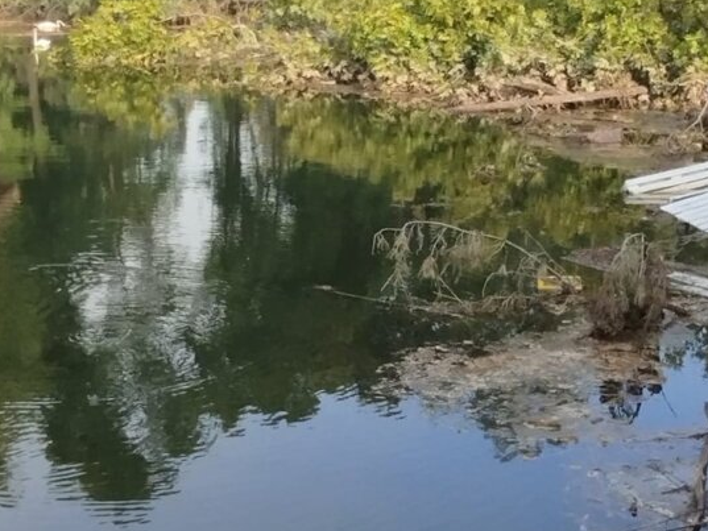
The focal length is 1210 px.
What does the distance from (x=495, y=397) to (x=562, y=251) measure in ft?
13.0

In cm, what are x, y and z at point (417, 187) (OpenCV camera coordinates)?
(80, -98, 1523)

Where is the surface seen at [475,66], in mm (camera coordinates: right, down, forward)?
(2160, -3545, 21359)

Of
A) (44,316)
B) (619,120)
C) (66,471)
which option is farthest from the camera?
(619,120)

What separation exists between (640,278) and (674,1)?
11.5 metres

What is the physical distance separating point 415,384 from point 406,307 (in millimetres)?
1691

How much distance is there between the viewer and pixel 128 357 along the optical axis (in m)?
9.24

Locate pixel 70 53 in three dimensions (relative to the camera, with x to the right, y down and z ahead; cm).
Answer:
(-676, -507, 2896)

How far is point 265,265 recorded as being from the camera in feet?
38.5

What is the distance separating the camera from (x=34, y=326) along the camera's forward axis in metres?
9.93

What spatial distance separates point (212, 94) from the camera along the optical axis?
2356 cm

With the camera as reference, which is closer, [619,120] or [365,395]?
[365,395]

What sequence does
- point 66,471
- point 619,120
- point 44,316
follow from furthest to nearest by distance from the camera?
point 619,120
point 44,316
point 66,471

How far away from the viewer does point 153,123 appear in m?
20.2

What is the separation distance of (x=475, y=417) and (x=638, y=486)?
137 cm

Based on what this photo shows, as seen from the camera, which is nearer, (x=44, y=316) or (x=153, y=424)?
(x=153, y=424)

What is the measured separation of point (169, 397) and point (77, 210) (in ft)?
19.5

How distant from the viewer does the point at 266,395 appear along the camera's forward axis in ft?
28.4

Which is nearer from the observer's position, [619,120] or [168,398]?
[168,398]

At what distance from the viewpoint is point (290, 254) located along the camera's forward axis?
39.8ft

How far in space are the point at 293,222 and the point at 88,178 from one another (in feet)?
11.8

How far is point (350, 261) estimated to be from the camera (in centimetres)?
1187

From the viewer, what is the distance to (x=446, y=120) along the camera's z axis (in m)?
20.1
